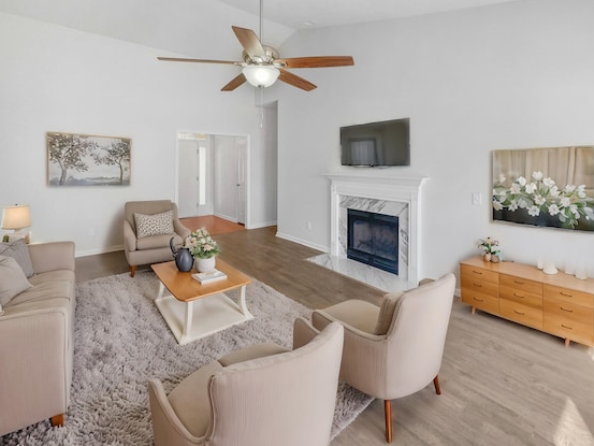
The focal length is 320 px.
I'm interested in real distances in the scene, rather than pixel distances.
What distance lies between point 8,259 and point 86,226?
3.01m

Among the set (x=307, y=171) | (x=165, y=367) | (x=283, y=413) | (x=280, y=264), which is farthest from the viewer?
(x=307, y=171)

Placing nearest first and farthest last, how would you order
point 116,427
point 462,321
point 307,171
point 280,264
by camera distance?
point 116,427, point 462,321, point 280,264, point 307,171

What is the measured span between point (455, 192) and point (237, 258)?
11.0ft

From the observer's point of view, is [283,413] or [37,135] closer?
[283,413]

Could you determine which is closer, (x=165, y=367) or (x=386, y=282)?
(x=165, y=367)

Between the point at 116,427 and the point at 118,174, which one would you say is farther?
the point at 118,174

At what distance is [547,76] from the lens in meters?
2.74

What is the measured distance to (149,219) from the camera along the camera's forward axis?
4.75 meters

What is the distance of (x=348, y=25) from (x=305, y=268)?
11.8 feet

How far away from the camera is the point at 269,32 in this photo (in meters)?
5.49

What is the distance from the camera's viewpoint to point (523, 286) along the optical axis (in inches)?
109

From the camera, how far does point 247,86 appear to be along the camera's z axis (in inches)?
272

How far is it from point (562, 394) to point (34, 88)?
683 cm

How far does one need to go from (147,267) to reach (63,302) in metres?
2.48

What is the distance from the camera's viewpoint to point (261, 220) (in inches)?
303

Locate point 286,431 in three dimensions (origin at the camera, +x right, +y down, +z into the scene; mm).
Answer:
(-34, 732, 1168)

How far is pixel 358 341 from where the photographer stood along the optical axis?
1803 mm

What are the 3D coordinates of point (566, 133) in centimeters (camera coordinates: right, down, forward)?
(240, -79, 268)

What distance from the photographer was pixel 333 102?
506 centimetres

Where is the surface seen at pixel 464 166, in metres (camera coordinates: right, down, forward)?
(1.87, -0.63, 3.44)

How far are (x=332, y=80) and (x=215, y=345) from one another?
4.19m

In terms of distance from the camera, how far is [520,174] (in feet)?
9.83
